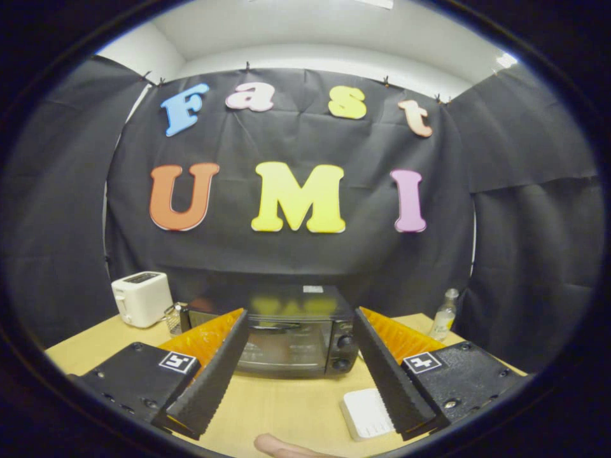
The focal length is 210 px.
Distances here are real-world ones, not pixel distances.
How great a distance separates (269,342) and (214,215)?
22.36 inches

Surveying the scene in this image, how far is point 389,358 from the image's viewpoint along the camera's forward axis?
7.3 cm

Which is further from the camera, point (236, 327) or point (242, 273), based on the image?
point (242, 273)

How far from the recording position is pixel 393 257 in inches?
30.08

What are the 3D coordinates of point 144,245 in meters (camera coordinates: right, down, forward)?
(-0.681, 0.078, 0.666)

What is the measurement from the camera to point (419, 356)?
0.209 ft

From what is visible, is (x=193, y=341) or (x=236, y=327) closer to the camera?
(x=193, y=341)

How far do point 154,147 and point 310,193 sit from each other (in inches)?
31.39

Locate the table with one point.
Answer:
(273, 407)

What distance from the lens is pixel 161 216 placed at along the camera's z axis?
0.689 m

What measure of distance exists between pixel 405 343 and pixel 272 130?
892 mm

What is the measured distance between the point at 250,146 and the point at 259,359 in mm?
822

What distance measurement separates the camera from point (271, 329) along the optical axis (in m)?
0.313

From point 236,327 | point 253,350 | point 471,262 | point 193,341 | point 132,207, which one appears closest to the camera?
point 193,341

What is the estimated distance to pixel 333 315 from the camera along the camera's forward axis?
0.344m

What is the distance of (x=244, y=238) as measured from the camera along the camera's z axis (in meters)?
0.726

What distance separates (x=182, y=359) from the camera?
59 mm

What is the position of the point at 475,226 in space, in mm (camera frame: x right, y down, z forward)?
(848, -18, 753)
